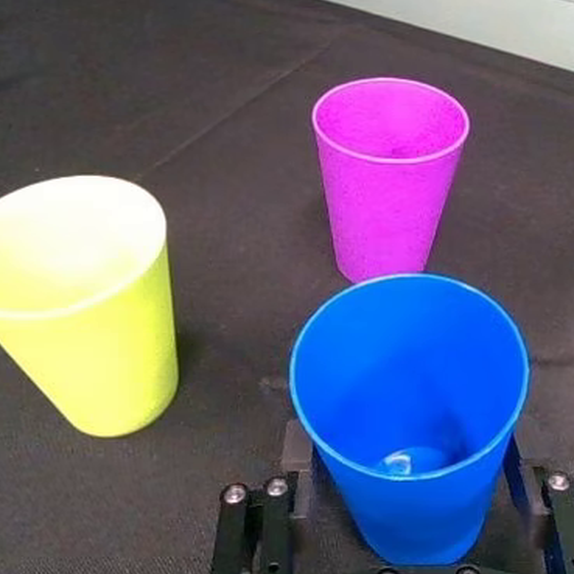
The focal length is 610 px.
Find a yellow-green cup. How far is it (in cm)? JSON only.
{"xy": [61, 268], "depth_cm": 21.6}
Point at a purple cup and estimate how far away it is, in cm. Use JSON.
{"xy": [389, 133], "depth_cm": 28.9}
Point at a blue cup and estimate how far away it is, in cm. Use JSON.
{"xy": [409, 366], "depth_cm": 18.6}
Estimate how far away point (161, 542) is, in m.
0.20
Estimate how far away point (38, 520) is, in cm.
20.7
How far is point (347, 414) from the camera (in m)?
0.18
